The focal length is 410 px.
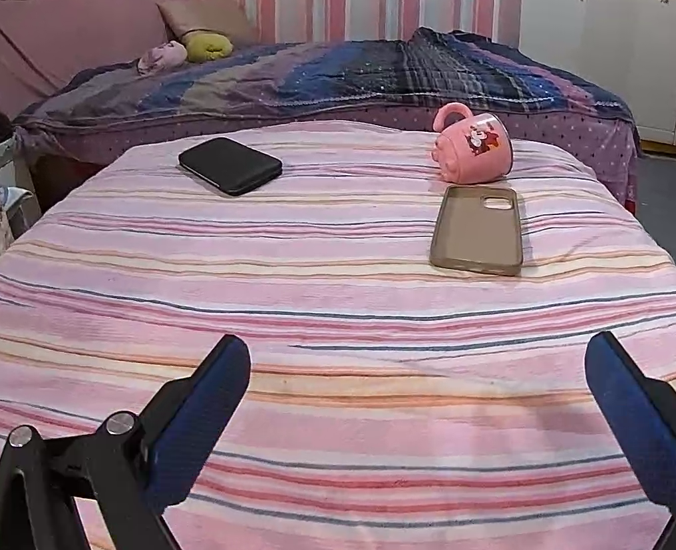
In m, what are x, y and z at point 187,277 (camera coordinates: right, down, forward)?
(-0.124, 0.005, 0.322)

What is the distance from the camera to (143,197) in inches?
17.84

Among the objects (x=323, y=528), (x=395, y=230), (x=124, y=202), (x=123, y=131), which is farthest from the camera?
(x=123, y=131)

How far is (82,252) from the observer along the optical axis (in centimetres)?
36.4

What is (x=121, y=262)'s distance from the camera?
1.134ft

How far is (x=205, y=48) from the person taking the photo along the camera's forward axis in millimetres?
1765

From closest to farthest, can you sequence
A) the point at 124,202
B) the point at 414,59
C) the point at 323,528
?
the point at 323,528 < the point at 124,202 < the point at 414,59

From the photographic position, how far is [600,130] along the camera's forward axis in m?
0.86

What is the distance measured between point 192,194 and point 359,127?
10.00 inches

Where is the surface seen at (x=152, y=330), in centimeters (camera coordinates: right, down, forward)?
(-13.3, 4.2, 27.1)

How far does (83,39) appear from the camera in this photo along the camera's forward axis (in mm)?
1474

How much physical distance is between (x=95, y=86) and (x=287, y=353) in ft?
5.29

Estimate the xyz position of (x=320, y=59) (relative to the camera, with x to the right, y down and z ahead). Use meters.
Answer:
(-0.087, -0.760, 1.333)

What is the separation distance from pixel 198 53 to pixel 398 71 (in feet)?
4.16

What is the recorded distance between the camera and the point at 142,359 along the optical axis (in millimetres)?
248

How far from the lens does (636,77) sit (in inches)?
70.65

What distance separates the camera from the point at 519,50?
1.89m

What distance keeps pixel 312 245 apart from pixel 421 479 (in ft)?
0.74

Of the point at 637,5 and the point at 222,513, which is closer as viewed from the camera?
the point at 222,513

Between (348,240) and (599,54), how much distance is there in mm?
2399

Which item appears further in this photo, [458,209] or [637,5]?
[637,5]

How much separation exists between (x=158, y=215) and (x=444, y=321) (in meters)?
0.32

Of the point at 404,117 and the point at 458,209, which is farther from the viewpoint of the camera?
the point at 404,117
